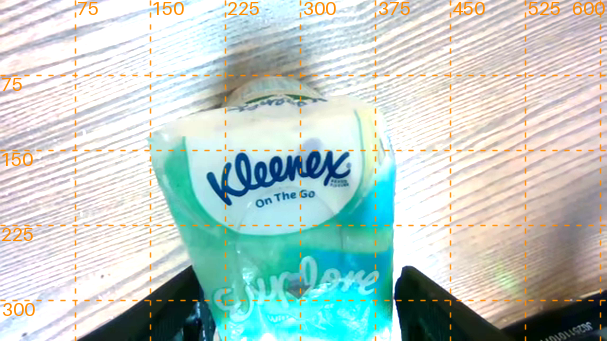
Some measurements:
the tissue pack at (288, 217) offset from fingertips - left 0.1 in, up 1.3 in and back 0.6 in
